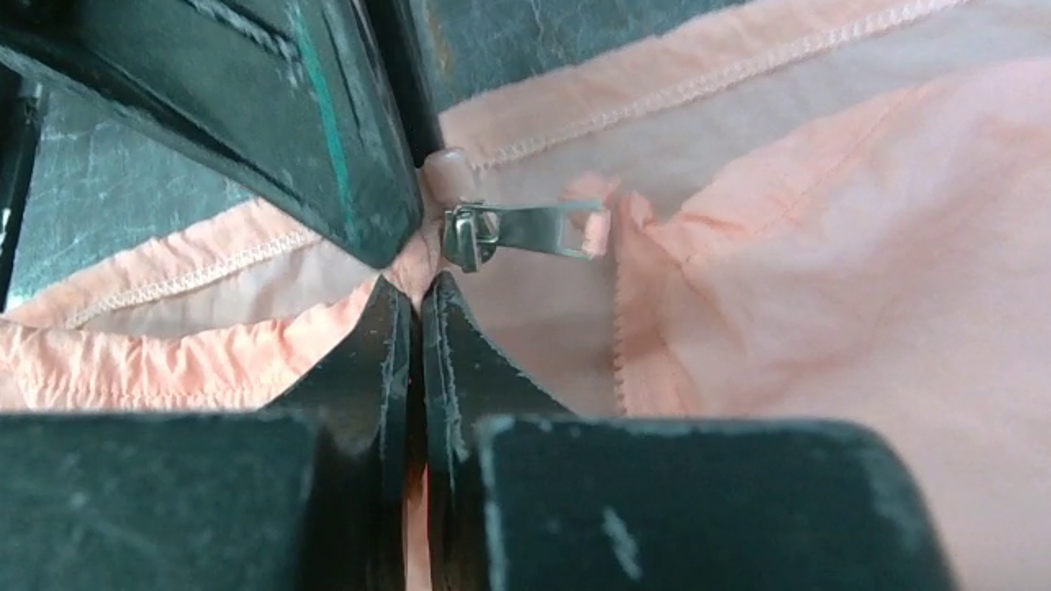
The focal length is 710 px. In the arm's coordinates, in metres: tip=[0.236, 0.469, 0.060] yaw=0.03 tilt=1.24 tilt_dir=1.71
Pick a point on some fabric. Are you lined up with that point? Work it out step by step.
Fabric: pixel (847, 146)
Spot straight below the gripper: (419, 285)
Offset right in the image ≈ 0.092 m
Offset up in the image ≈ 0.032 m
Image right, in the arm's axes = (cos(yaw), sin(yaw)) = (cos(0.03), sin(0.03)) = (1.000, 0.030)
Image up, in the arm's axes = (-sin(yaw), cos(yaw)) = (-0.030, 1.000)
Move = offset right × image right + offset up × image up = 0.092 × (1.000, 0.030) + 0.032 × (-0.030, 1.000) = (0.091, 0.035) m
New position = tip + move = (0.236, 0.469) + (0.091, 0.035) = (0.327, 0.504) m
Distance to move = √(0.091² + 0.035²) = 0.097 m
Lined up (within 0.02 m)? 0.097 ≥ 0.02, so no
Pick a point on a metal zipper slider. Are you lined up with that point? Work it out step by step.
Metal zipper slider: pixel (495, 226)
Spot straight below the gripper: (419, 285)
Offset right in the image ≈ 0.018 m
Offset up in the image ≈ 0.008 m
Image right, in the arm's axes = (cos(yaw), sin(yaw)) = (cos(0.03), sin(0.03)) = (1.000, 0.030)
Image up, in the arm's axes = (-sin(yaw), cos(yaw)) = (-0.030, 1.000)
Move = offset right × image right + offset up × image up = 0.018 × (1.000, 0.030) + 0.008 × (-0.030, 1.000) = (0.018, 0.009) m
New position = tip + move = (0.236, 0.469) + (0.018, 0.009) = (0.254, 0.478) m
Distance to move = √(0.018² + 0.009²) = 0.02012 m
Lined up (within 0.02 m)? 0.02012 ≥ 0.02, so no
